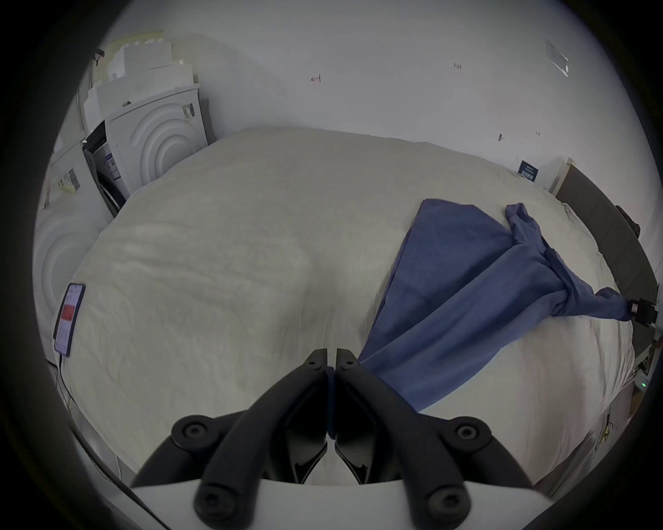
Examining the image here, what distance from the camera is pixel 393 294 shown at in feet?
0.72

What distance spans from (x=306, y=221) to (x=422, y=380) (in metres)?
0.26

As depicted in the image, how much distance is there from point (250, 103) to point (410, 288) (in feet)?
3.73

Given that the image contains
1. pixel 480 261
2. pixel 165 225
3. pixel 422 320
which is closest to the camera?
pixel 422 320

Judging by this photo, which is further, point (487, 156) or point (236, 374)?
point (487, 156)

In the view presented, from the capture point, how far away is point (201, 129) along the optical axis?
700 millimetres

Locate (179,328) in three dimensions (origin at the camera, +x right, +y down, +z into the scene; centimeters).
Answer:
(-18.0, 7.5, 17.8)

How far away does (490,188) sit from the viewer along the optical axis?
467 millimetres

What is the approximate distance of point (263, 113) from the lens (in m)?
0.78

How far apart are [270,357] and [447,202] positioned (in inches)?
16.59

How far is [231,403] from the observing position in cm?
13.9

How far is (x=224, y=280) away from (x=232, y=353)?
9.7cm

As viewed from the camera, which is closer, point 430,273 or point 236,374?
point 236,374

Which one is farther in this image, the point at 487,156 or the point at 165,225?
the point at 487,156

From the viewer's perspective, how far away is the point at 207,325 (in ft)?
0.61

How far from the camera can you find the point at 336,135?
0.69 m

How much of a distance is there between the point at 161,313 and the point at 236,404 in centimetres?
15.4

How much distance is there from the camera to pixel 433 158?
0.58 metres

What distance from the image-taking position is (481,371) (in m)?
0.16

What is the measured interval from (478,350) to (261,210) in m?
0.37

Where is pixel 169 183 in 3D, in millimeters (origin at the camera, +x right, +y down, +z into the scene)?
(-462, -233, 399)

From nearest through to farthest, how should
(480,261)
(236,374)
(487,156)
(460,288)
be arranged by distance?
1. (236,374)
2. (460,288)
3. (480,261)
4. (487,156)

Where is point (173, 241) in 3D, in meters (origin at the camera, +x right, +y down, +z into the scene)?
(-0.274, -0.042, 0.264)
